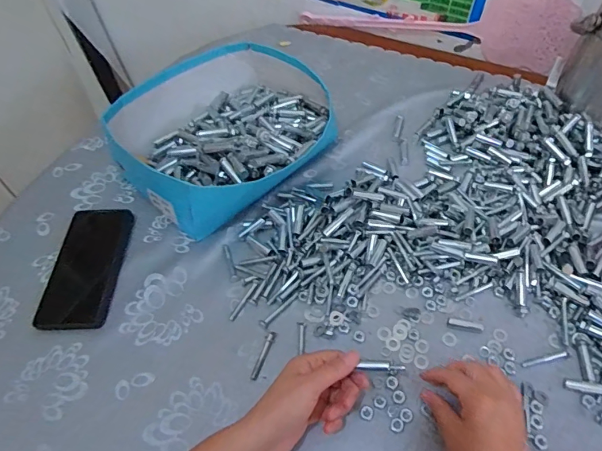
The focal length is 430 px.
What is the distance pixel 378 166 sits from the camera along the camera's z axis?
0.64m

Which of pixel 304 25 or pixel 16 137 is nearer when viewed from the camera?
pixel 304 25

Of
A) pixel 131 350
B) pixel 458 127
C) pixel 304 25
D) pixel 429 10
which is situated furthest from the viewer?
pixel 304 25

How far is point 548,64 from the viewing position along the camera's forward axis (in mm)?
755

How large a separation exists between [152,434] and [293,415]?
160mm

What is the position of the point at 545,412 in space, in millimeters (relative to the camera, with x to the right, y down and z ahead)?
(251, 192, 425)

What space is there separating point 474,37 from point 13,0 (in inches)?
41.10

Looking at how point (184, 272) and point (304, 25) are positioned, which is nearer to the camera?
point (184, 272)

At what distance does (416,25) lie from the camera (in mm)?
825

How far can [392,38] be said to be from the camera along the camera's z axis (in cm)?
86.7

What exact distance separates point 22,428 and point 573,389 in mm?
559

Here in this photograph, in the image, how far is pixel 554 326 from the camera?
18.77 inches

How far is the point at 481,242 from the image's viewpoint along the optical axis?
20.62 inches

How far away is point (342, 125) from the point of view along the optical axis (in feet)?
2.29

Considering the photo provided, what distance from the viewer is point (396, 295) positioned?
51.7 cm

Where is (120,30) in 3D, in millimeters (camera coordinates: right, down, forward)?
(-499, -542, 1241)

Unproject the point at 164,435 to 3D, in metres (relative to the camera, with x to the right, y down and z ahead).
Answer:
(-0.134, 0.208, 0.438)

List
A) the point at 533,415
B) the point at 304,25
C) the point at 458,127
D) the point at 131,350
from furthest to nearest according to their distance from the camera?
the point at 304,25 → the point at 458,127 → the point at 131,350 → the point at 533,415

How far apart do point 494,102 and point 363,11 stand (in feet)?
1.15

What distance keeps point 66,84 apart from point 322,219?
1008 mm

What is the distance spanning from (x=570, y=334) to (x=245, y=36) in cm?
75.4

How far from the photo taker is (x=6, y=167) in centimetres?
122.1

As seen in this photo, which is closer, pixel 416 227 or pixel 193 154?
pixel 416 227
